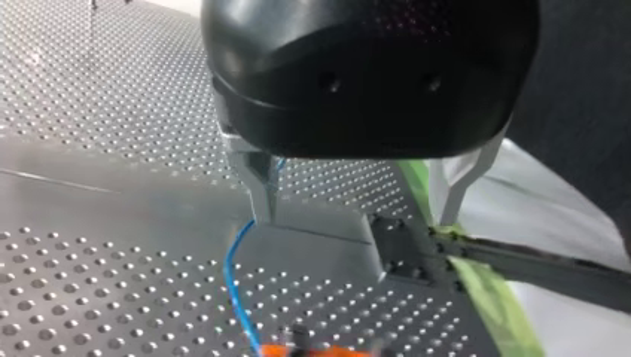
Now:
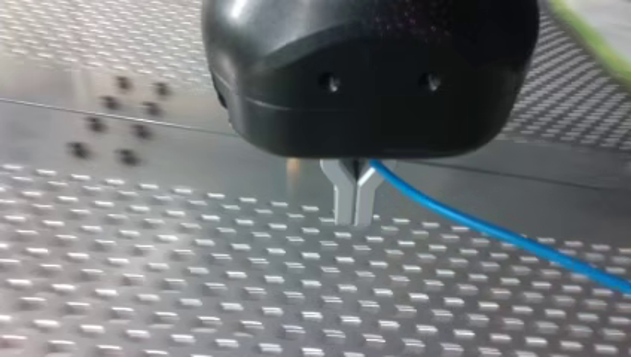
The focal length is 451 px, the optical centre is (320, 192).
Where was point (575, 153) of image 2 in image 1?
[312, 207]
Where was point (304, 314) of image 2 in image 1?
out of view
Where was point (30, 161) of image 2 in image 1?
out of view
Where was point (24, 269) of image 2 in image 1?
out of view
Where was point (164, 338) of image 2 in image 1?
out of view
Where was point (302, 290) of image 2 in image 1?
out of view
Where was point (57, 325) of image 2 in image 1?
out of view
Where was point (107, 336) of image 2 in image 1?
out of view
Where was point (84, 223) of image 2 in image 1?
out of view
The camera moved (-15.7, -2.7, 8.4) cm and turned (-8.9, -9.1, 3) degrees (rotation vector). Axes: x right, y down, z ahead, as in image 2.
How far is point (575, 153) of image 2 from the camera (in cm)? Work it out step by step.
In image 1: (312, 207)
Lens distortion: small
Without the rotation = (312, 207) rotated by (8.9, 9.1, -3) degrees = (383, 135)
Shift in x = 383 - 575 = -192 px
Pixels from centre = 383 - 320 = 63 px
Depth = (focal length · move right - pixels from centre · move ahead) / shift = (451 · (-15.7) - 63 · 8.4) / (-192) = (-7080.7 - 529.2) / (-192) = -7609.9 / (-192) = 39.6 cm
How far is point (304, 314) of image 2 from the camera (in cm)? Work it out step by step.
In image 1: out of view, so can't triangulate
Estimated depth ≈ 23.1 cm
